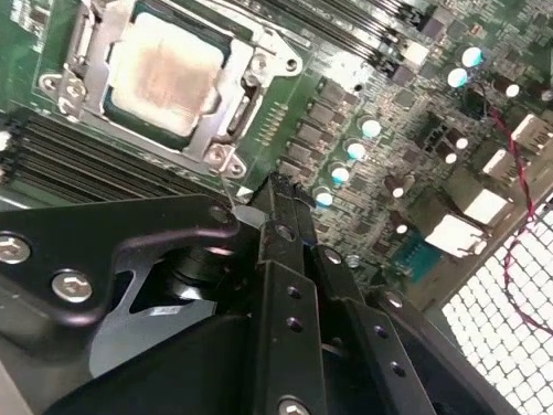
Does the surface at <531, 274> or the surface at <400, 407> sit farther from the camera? surface at <531, 274>
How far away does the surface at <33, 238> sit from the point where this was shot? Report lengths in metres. 0.071
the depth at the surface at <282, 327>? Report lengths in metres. 0.079
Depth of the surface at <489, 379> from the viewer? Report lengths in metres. 0.176
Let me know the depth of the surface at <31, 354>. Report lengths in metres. 0.064
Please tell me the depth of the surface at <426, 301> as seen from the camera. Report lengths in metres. 0.228
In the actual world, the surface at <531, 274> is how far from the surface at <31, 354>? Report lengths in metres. 0.183
